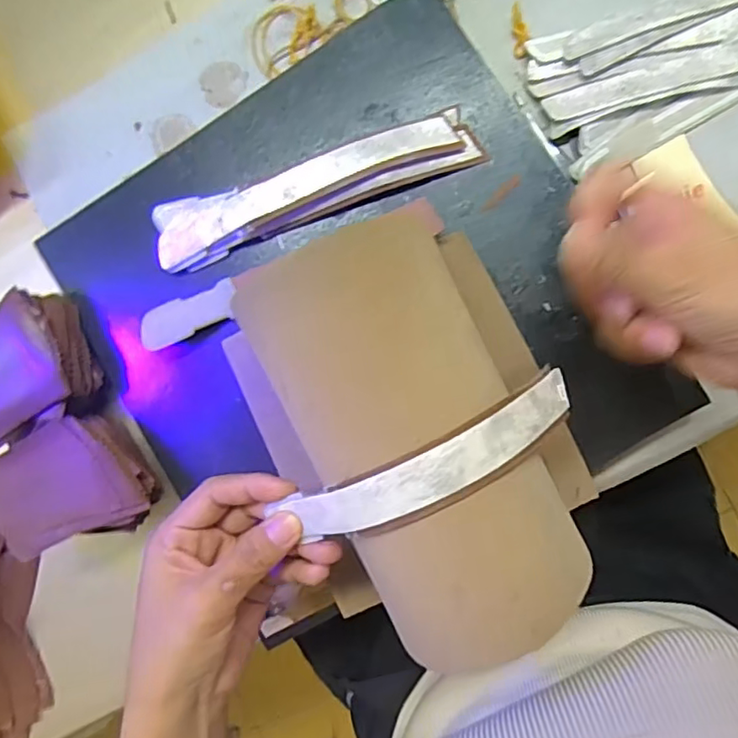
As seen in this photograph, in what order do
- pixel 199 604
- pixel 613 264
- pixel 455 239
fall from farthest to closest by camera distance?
pixel 455 239
pixel 199 604
pixel 613 264

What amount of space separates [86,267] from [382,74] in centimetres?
22.4

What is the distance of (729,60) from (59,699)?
0.606m

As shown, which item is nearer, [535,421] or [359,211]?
[535,421]

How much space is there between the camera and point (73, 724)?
1.392 feet

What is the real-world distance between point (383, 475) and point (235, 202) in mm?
203

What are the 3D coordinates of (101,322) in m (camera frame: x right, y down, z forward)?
(-0.175, -0.030, 0.382)

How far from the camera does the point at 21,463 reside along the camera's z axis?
0.347m

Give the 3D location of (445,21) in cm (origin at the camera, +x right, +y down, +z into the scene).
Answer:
(4.6, -20.9, 35.2)

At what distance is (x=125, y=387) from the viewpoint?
1.255 feet

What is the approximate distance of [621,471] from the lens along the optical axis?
36.8 centimetres

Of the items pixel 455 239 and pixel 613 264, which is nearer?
pixel 613 264

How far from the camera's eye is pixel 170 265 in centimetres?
36.1

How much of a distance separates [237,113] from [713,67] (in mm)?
285

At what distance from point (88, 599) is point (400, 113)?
0.397 meters

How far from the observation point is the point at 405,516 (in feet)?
0.755

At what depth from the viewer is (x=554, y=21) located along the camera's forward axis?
36.5cm

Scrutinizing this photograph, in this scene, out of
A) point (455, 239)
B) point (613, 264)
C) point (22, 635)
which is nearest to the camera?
point (613, 264)

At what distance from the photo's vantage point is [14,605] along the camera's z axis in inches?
15.98

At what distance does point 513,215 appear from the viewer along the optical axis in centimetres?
34.7

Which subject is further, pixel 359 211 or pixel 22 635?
pixel 22 635

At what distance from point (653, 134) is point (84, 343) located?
0.373m

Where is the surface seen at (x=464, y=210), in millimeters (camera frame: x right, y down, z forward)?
(57, -94, 349)
